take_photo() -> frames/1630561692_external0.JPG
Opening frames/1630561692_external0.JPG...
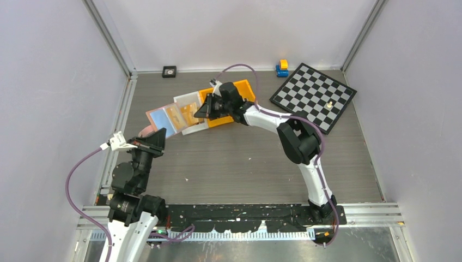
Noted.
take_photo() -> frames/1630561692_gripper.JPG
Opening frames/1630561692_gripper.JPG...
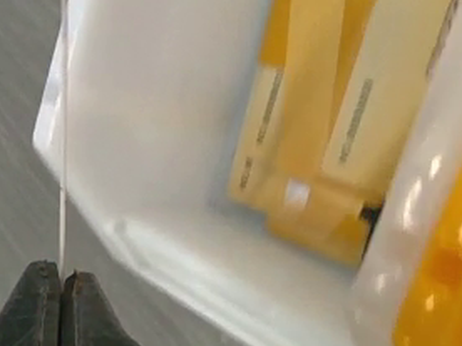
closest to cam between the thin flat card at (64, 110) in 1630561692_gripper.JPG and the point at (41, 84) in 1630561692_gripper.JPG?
The thin flat card at (64, 110) in 1630561692_gripper.JPG
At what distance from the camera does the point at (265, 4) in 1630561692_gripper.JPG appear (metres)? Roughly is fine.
0.25 m
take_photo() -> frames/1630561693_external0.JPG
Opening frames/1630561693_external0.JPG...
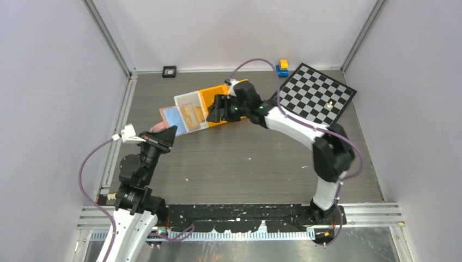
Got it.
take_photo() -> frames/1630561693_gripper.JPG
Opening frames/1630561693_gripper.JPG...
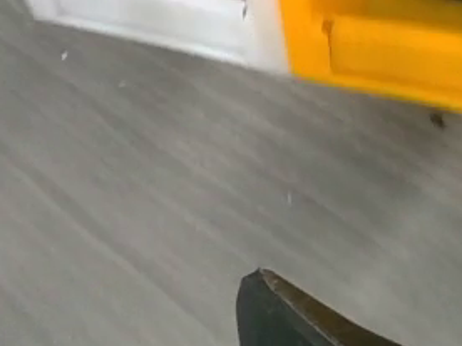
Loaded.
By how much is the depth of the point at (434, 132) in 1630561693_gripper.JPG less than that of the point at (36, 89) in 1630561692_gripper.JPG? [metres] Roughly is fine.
0.07 m
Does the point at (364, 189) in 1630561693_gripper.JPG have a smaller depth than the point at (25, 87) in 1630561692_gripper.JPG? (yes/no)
Yes
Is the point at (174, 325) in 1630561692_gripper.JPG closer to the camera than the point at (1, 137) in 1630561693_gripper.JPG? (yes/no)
Yes
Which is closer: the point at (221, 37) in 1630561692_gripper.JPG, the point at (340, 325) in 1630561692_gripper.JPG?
The point at (340, 325) in 1630561692_gripper.JPG
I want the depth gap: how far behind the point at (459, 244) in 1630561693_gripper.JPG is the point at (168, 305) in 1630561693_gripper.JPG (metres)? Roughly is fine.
0.05 m
